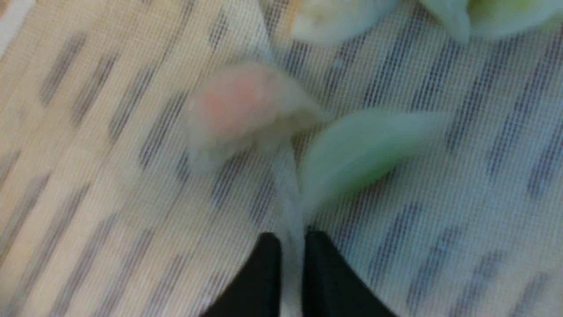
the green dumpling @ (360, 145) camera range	12.1 centimeters.
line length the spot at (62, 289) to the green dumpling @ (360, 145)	10.4 centimeters.
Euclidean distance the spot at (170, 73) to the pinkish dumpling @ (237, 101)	2.4 centimeters.
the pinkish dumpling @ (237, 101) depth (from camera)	12.1 centimeters.
